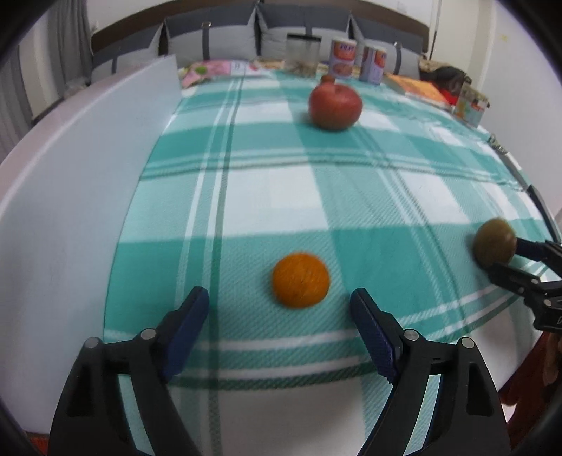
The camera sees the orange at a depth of 11 centimetres.
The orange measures 3 centimetres across.
